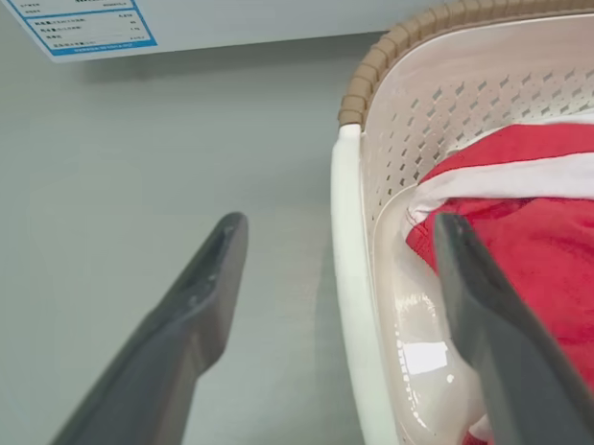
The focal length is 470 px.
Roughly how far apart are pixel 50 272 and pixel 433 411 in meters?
0.236

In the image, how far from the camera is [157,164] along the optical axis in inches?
12.73

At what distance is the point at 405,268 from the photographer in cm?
25.1

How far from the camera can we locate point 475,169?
0.235 metres

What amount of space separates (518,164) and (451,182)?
0.035 metres

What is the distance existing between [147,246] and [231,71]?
0.459 ft

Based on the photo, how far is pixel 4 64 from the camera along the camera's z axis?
13.37 inches

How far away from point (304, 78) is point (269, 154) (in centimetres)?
6.6

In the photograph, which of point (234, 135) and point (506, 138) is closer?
point (506, 138)

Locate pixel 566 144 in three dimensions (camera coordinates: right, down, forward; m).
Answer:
(0.141, -0.041, 0.232)

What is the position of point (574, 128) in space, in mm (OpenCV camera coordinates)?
(147, -50, 236)

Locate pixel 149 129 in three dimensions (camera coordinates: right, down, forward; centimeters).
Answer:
(-9.9, -6.4, 33.0)

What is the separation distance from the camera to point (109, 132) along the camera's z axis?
1.079ft

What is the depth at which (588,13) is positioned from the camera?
21.1cm

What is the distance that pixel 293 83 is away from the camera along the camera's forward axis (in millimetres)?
342

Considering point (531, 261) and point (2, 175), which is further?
point (2, 175)

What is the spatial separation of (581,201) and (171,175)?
24.5cm

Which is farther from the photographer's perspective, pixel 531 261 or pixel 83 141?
pixel 83 141

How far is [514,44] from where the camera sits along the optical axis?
215 mm

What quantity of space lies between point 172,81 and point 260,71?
6.3 centimetres

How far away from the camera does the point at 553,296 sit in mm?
204
